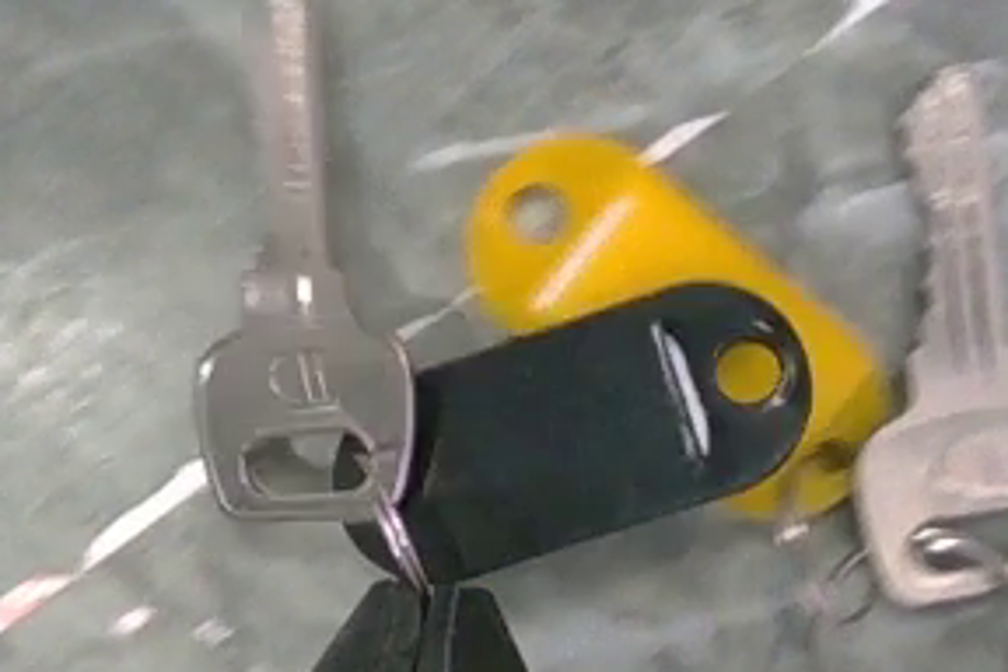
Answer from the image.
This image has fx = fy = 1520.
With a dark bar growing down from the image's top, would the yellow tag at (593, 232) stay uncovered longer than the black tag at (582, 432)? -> no
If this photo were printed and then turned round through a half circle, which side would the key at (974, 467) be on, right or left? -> left
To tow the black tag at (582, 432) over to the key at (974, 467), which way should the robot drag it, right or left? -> right
